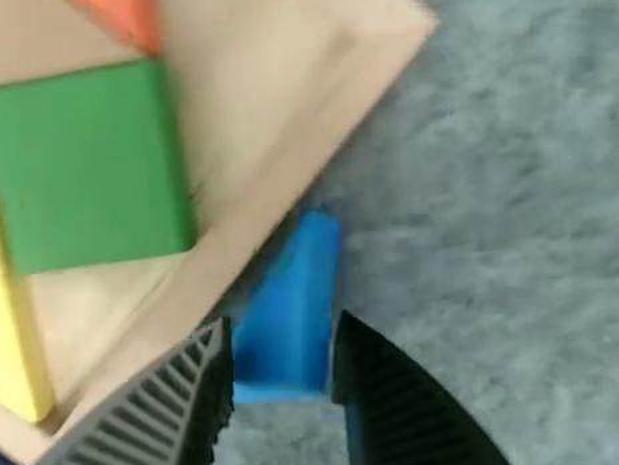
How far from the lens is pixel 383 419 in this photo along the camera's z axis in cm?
9.5

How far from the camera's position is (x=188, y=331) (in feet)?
0.431

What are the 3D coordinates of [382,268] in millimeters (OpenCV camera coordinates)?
(15, 7, 127)

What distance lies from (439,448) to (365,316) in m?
0.043

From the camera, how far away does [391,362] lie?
0.109 metres

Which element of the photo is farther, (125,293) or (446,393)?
(125,293)

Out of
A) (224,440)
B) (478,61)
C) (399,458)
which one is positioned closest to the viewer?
(399,458)

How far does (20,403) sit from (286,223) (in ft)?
0.228

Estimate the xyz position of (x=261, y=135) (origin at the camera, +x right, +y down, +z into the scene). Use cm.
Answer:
(-1.0, -1.9, 12.0)

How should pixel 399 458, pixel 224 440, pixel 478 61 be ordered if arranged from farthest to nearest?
pixel 224 440
pixel 478 61
pixel 399 458

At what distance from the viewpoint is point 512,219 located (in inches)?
4.84

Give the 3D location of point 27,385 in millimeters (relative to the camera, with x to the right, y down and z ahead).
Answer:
(-60, 33, 128)

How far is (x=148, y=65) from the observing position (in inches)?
4.42

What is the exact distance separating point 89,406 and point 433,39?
10.6 centimetres

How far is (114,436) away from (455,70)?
8.8cm

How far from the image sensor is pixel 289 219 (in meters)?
0.126

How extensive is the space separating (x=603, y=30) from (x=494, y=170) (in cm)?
3.1

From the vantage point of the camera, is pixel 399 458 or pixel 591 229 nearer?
pixel 399 458

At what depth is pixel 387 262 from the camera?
0.415 ft

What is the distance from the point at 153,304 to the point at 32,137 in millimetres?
40

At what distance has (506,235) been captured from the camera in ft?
0.406

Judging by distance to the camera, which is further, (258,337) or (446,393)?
(258,337)

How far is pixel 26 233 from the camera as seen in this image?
121mm
